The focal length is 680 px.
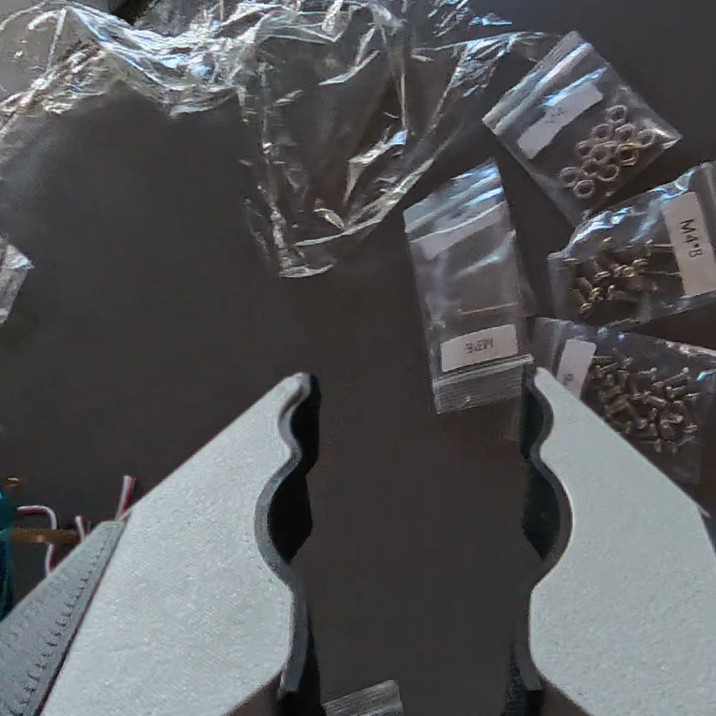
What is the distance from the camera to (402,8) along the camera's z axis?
0.924 ft

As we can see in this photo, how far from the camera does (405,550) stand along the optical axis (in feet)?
0.744

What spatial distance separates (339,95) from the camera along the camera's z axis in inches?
11.44

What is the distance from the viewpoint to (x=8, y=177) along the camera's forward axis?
0.431 m

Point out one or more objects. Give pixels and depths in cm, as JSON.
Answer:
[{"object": "white label", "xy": [479, 349], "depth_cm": 22.1}, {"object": "dark table", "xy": [158, 383], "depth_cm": 31.9}]

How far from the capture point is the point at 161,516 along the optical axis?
0.095 metres

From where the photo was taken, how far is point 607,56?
0.758 feet

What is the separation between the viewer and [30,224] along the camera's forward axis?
407 millimetres

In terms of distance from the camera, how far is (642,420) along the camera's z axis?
0.191m
